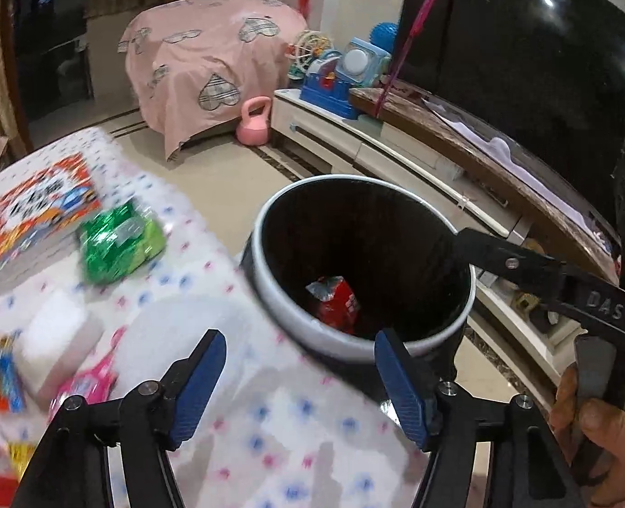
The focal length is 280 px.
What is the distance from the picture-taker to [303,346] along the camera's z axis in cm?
18.6

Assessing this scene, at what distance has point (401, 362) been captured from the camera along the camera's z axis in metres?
0.09

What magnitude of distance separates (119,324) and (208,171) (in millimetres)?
1126

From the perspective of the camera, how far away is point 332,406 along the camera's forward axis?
6.37 inches

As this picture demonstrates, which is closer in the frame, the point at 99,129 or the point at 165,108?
the point at 99,129

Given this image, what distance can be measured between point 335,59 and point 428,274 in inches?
45.99

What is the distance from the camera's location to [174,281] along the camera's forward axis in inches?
8.12

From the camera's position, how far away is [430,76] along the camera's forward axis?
81.9 centimetres

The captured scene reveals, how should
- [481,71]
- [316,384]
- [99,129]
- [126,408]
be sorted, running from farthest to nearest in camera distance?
[481,71], [99,129], [316,384], [126,408]

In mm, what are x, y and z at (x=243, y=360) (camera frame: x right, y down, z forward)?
(-45, 70, 173)

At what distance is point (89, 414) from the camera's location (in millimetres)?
55

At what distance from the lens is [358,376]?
17.7cm

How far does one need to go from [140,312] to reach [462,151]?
821 millimetres

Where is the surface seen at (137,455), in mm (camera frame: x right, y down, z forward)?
(-41, 48, 44)

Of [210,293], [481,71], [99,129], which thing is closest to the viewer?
[210,293]

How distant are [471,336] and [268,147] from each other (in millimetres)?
1253

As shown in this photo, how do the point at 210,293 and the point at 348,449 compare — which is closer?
the point at 348,449

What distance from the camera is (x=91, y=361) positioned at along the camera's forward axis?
0.15 m

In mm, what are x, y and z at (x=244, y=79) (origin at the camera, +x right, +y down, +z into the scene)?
(-310, -831, 1127)

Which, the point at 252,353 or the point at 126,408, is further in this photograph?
the point at 252,353

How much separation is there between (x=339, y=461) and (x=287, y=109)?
1.29m

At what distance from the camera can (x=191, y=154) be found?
4.112ft

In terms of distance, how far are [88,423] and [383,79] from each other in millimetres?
1267
